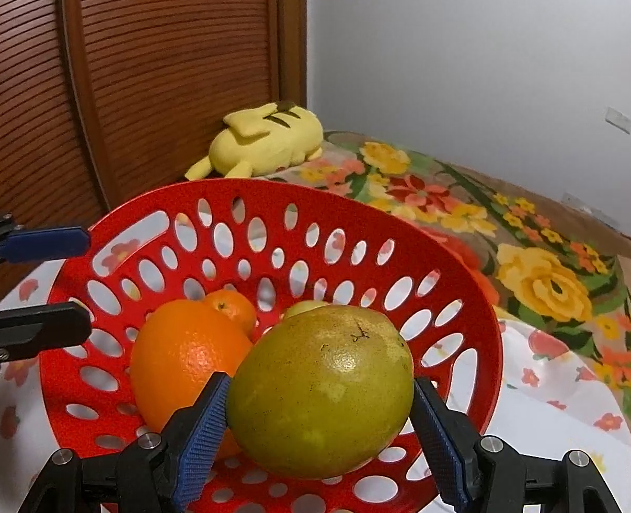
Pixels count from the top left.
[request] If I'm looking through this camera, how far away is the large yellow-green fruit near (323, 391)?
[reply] 8.6 cm.
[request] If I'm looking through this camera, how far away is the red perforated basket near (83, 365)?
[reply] 14.1 cm.
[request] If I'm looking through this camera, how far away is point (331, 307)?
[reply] 11.4 cm.
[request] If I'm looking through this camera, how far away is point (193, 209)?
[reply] 23.4 cm.
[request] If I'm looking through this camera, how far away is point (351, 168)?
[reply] 106.8 cm.
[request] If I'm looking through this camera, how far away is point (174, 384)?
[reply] 13.8 cm.
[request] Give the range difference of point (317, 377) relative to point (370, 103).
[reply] -179.6 cm.
